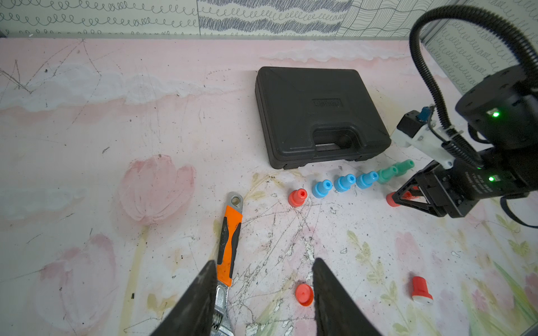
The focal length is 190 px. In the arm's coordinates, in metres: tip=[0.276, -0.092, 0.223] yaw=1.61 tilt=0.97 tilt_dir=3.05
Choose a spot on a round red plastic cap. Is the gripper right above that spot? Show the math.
Round red plastic cap: pixel (303, 292)
Going straight down, the gripper lands at: (239, 270)
Offset right in the image ≈ 0.097 m
Offset up in the image ≈ -0.027 m
Image right, in the arm's axes = (cos(yaw), sin(yaw)) = (cos(1.61), sin(1.61)) = (-0.039, 0.999)
Image up, in the arm's axes = (-sin(yaw), cos(yaw)) = (-0.999, -0.039)
Move = offset right × image right + offset up × image up = 0.097 × (-0.039, 0.999) + (-0.027) × (-0.999, -0.039) = (0.023, 0.098) m
New position = tip + move = (0.276, -0.092) + (0.023, 0.098) = (0.299, 0.006) m
Length of the move = √(0.023² + 0.098²) = 0.101 m
Lined up (within 0.02 m)? 0.101 ≥ 0.02, so no
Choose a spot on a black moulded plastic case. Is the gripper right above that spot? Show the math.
Black moulded plastic case: pixel (322, 123)
Going straight down, the gripper lands at: (239, 270)
Offset right in the image ≈ 0.129 m
Offset up in the image ≈ 0.216 m
Image right, in the arm's axes = (cos(yaw), sin(yaw)) = (cos(1.61), sin(1.61)) = (-0.039, 0.999)
Image up, in the arm's axes = (-sin(yaw), cos(yaw)) = (-0.999, -0.039)
Move = offset right × image right + offset up × image up = 0.129 × (-0.039, 0.999) + 0.216 × (-0.999, -0.039) = (-0.221, 0.120) m
New position = tip + move = (0.276, -0.092) + (-0.221, 0.120) = (0.055, 0.028) m
Length of the move = √((-0.221)² + 0.120²) = 0.251 m
Lined up (within 0.02 m)? 0.251 ≥ 0.02, so no
